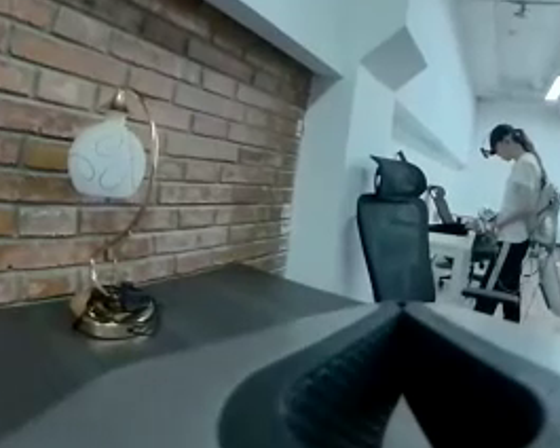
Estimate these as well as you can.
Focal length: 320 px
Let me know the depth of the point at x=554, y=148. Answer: Approximately 3.826 metres.
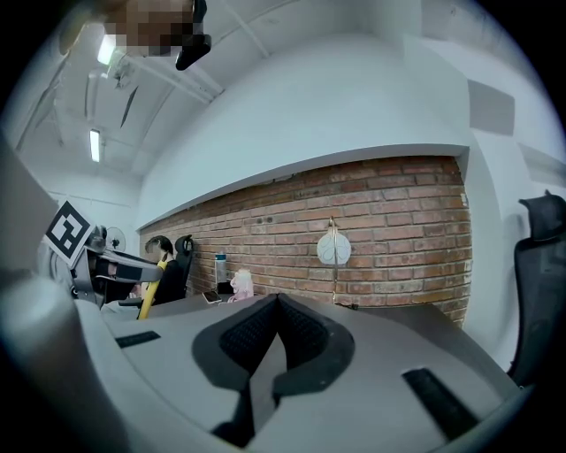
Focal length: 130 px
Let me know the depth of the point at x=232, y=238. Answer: Approximately 0.888 metres.
